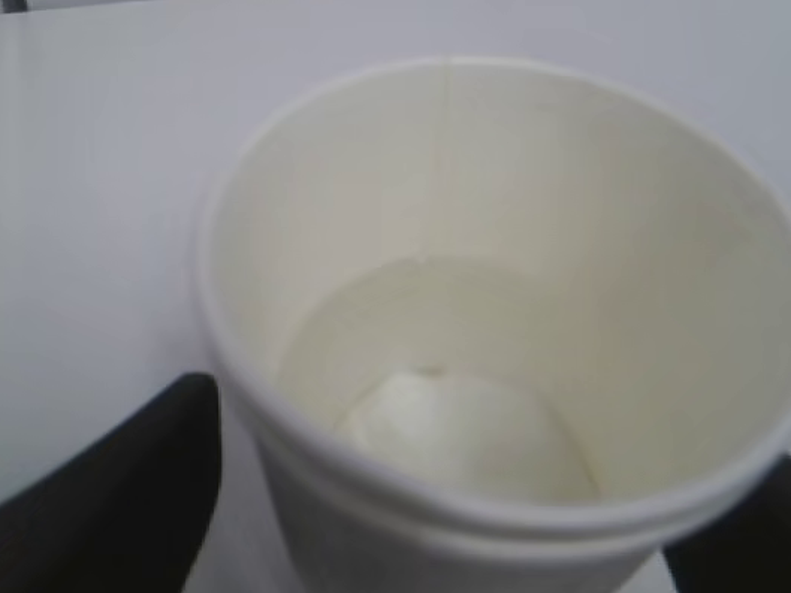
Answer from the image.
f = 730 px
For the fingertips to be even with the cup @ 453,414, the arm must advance 2.6 cm.
